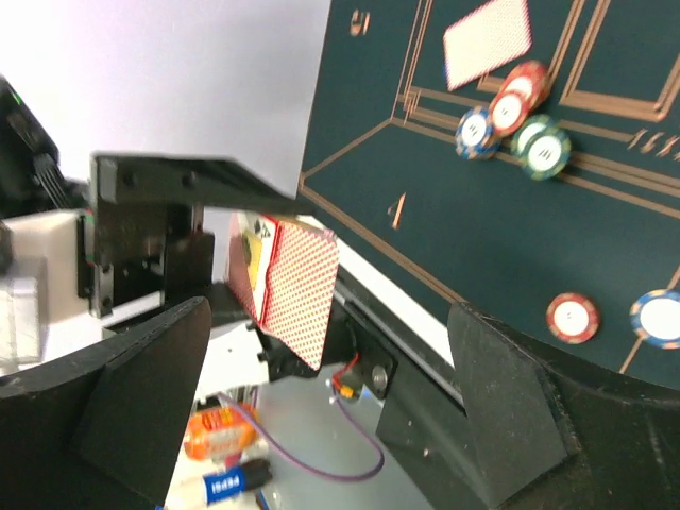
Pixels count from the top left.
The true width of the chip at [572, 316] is 39 mm.
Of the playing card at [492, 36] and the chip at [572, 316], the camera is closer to the chip.
